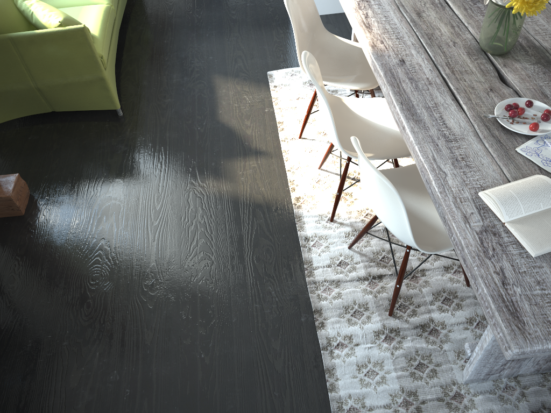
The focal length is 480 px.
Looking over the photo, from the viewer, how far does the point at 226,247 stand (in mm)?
2338

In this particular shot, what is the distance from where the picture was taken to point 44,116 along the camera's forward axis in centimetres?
314

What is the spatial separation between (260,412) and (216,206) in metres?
1.09

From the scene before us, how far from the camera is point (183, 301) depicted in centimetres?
215

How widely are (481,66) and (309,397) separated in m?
1.46

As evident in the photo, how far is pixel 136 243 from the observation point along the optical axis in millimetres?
2386

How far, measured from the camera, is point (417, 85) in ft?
5.96

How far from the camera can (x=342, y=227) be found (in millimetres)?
2372

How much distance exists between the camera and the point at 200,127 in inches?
117

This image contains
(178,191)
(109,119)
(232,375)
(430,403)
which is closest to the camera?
(430,403)

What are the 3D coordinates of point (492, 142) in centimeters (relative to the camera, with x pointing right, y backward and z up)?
(72, -158, 21)

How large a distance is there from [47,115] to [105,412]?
6.88 feet

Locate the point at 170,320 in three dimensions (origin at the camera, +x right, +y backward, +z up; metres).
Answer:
(-0.46, -2.09, -0.50)

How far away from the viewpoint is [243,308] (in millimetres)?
2105

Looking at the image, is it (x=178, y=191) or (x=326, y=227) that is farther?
(x=178, y=191)

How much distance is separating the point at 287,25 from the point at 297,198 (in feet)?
6.20

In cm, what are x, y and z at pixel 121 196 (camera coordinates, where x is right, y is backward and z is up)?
(-84, -261, 5)

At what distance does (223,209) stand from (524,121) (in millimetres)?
1461

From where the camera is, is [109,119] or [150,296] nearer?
[150,296]

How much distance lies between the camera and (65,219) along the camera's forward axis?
8.28ft

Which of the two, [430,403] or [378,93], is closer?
[430,403]

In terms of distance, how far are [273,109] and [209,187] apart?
76cm

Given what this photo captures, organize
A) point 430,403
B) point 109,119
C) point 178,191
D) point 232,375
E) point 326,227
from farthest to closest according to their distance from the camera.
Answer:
point 109,119, point 178,191, point 326,227, point 232,375, point 430,403
